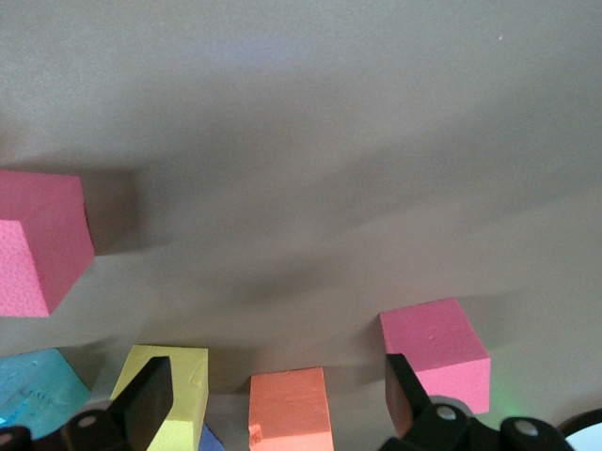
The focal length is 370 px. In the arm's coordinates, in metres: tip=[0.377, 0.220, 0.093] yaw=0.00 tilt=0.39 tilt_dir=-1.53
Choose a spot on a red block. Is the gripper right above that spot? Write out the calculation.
Red block: pixel (47, 251)
Going straight down, the gripper lands at: (282, 243)
Gap right in the picture ≈ -0.125 m
Gap up in the picture ≈ 0.028 m (measured parallel to the ground, though from here the point appears below the landing spot)
Picture right, in the arm's axes = (cos(yaw), sin(yaw)) = (cos(0.00), sin(0.00)) = (1.000, 0.000)
Picture up, in the arm's axes = (-sin(yaw), cos(yaw)) = (0.000, 1.000)
Move = gap right * picture right + gap up * picture up = -0.125 * (1.000, 0.000) + 0.028 * (0.000, 1.000) = (-0.125, 0.028) m
Goal = tip + move = (0.377, 0.220) + (-0.125, 0.028) = (0.252, 0.248) m
Length of the move = sqrt((-0.125)^2 + 0.028^2) = 0.128 m
Lined up (within 0.02 m)? 0.128 >= 0.02, so no
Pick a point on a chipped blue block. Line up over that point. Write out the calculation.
Chipped blue block: pixel (42, 392)
Going straight down, the gripper lands at: (282, 243)
Gap right in the picture ≈ -0.182 m
Gap up in the picture ≈ -0.105 m
Picture right, in the arm's axes = (cos(yaw), sin(yaw)) = (cos(0.00), sin(0.00)) = (1.000, 0.000)
Picture up, in the arm's axes = (-sin(yaw), cos(yaw)) = (0.000, 1.000)
Move = gap right * picture right + gap up * picture up = -0.182 * (1.000, 0.000) + (-0.105) * (0.000, 1.000) = (-0.182, -0.105) m
Goal = tip + move = (0.377, 0.220) + (-0.182, -0.105) = (0.195, 0.115) m
Length of the move = sqrt((-0.182)^2 + (-0.105)^2) = 0.210 m
Lined up already (within 0.02 m)? 0.210 >= 0.02, so no
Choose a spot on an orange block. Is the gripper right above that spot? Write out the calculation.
Orange block: pixel (289, 418)
Going straight down, the gripper lands at: (282, 243)
Gap right in the picture ≈ 0.001 m
Gap up in the picture ≈ -0.131 m
Picture right, in the arm's axes = (cos(yaw), sin(yaw)) = (cos(0.00), sin(0.00)) = (1.000, 0.000)
Picture up, in the arm's axes = (-sin(yaw), cos(yaw)) = (0.000, 1.000)
Move = gap right * picture right + gap up * picture up = 0.001 * (1.000, 0.000) + (-0.131) * (0.000, 1.000) = (0.001, -0.131) m
Goal = tip + move = (0.377, 0.220) + (0.001, -0.131) = (0.378, 0.089) m
Length of the move = sqrt(0.001^2 + (-0.131)^2) = 0.131 m
Lined up (within 0.02 m)? 0.131 >= 0.02, so no
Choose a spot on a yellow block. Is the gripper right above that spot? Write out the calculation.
Yellow block: pixel (179, 434)
Going straight down, the gripper lands at: (282, 243)
Gap right in the picture ≈ -0.075 m
Gap up in the picture ≈ -0.115 m
Picture right, in the arm's axes = (cos(yaw), sin(yaw)) = (cos(0.00), sin(0.00)) = (1.000, 0.000)
Picture up, in the arm's axes = (-sin(yaw), cos(yaw)) = (0.000, 1.000)
Move = gap right * picture right + gap up * picture up = -0.075 * (1.000, 0.000) + (-0.115) * (0.000, 1.000) = (-0.075, -0.115) m
Goal = tip + move = (0.377, 0.220) + (-0.075, -0.115) = (0.302, 0.105) m
Length of the move = sqrt((-0.075)^2 + (-0.115)^2) = 0.137 m
Lined up (within 0.02 m)? 0.137 >= 0.02, so no
